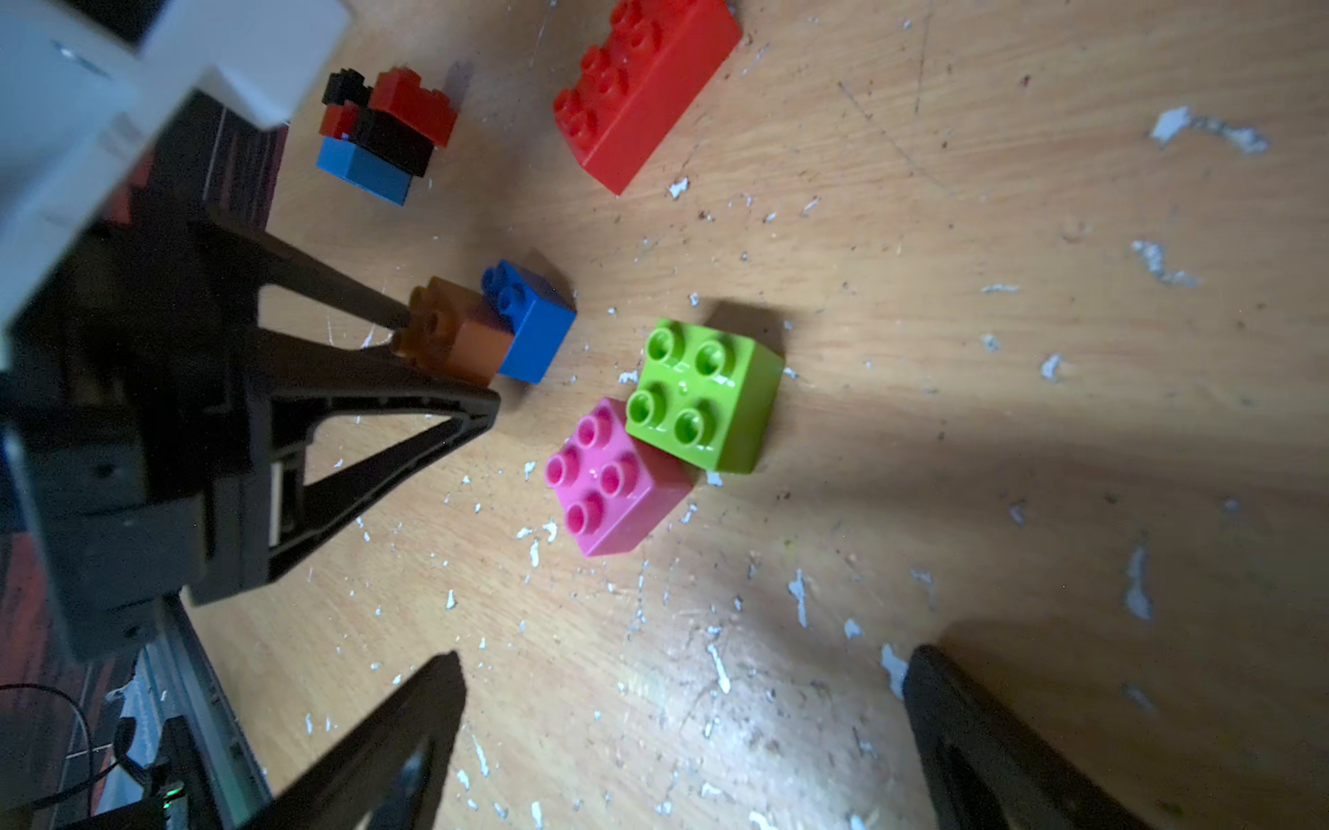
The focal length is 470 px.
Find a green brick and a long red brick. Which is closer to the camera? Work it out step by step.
Green brick: at (700, 392), depth ≈ 11.6 cm
Long red brick: at (643, 86), depth ≈ 14.9 cm
Depths: 11.6 < 14.9
Answer: green brick
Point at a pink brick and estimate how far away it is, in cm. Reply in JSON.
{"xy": [610, 482], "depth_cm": 12.7}
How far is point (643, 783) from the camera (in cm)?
13.0
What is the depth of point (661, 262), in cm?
15.6
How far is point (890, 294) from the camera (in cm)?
11.1
